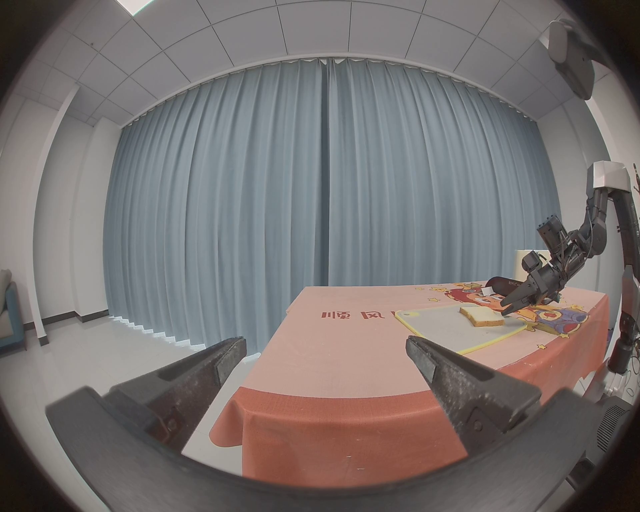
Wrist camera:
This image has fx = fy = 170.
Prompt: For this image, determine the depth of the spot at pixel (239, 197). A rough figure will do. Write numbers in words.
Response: one thousand one hundred eighty-nine millimetres

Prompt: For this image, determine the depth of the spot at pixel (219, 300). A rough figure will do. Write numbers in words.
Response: one thousand two hundred twenty-four millimetres

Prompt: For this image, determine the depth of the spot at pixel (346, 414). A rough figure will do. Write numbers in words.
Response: one hundred twenty-six millimetres

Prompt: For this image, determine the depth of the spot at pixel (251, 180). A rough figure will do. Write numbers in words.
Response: one thousand two hundred twelve millimetres

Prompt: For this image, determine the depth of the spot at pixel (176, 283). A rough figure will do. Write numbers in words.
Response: one thousand two hundred fifty-four millimetres

